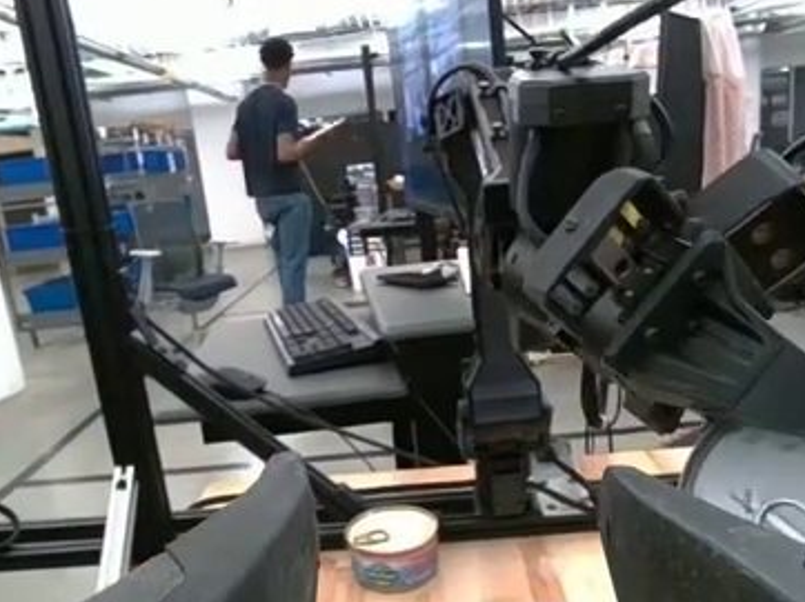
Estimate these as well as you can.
Is the breadth of the gold-topped tin seen at [392, 547] smaller than 200 millimetres? Answer yes or no.
yes
